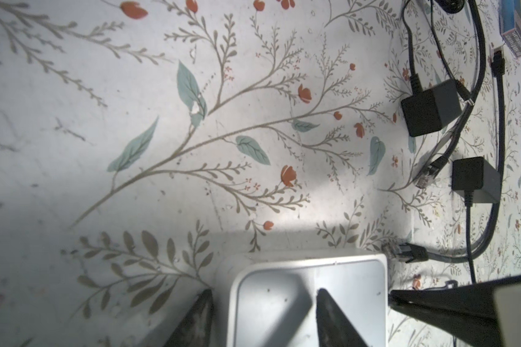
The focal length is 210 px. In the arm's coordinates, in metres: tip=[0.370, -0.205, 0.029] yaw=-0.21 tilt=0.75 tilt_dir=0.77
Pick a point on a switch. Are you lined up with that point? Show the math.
Switch: pixel (308, 280)
Where the gripper would land if lowered straight down: (263, 302)
Offset right in the image ≈ 0.021 m
Offset up in the image ≈ 0.008 m
Image right, in the arm's axes = (cos(yaw), sin(yaw)) = (cos(-0.21), sin(-0.21)) = (0.978, -0.208)
Image up, in the arm's axes = (-sin(yaw), cos(yaw)) = (0.208, 0.978)
Move = offset right × image right + offset up × image up = 0.021 × (0.978, -0.208) + 0.008 × (0.208, 0.978) = (0.022, 0.003) m
Goal = tip + move = (0.370, -0.205) + (0.022, 0.003) = (0.392, -0.202) m
Length of the move = √(0.022² + 0.003²) = 0.022 m
Lined up (within 0.02 m)? 0.022 ≥ 0.02, so no
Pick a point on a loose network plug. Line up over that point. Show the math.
Loose network plug: pixel (397, 251)
Where the gripper would land if lowered straight down: (263, 302)
Offset right in the image ≈ 0.133 m
Offset up in the image ≈ 0.009 m
Image right, in the arm's axes = (cos(yaw), sin(yaw)) = (cos(-0.21), sin(-0.21)) = (0.978, -0.208)
Image up, in the arm's axes = (-sin(yaw), cos(yaw)) = (0.208, 0.978)
Move = offset right × image right + offset up × image up = 0.133 × (0.978, -0.208) + 0.009 × (0.208, 0.978) = (0.132, -0.019) m
Goal = tip + move = (0.370, -0.205) + (0.132, -0.019) = (0.502, -0.224) m
Length of the move = √(0.132² + (-0.019)²) = 0.133 m
Lined up already (within 0.02 m)? 0.133 ≥ 0.02, so no
